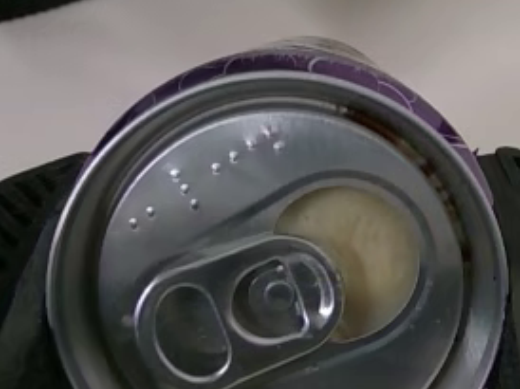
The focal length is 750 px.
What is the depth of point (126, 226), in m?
0.092
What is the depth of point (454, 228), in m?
0.092
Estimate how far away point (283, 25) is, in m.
0.330
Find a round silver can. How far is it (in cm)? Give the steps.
Location: (276, 300)
Edge pixels: (62, 353), (490, 210)
Apparent size = √((490 - 62)² + (353 - 210)²) = 451 px
Physical size ≈ 5.4 cm
Distance = focal length × physical size / apparent size = 750 × 5.4 / 451 = 9.0 cm
